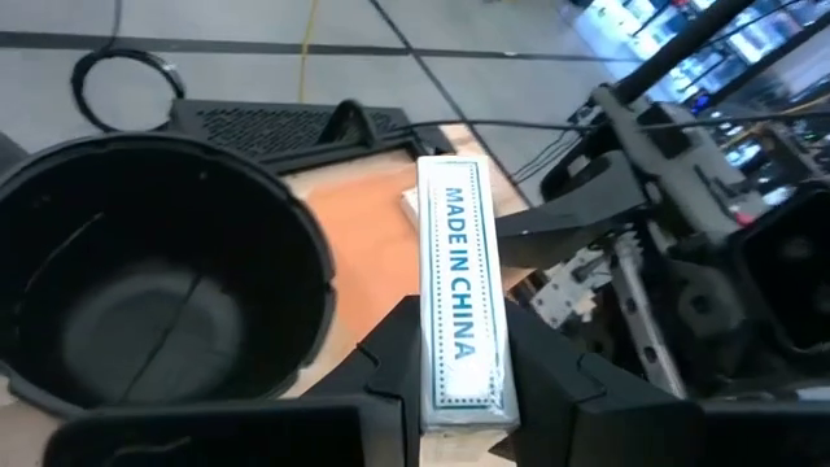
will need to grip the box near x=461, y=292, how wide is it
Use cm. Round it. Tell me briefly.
The estimated width of the box near x=461, y=292 is 2 cm.

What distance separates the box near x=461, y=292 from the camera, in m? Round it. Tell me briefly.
Looking through the camera, the box near x=461, y=292 is about 0.09 m away.

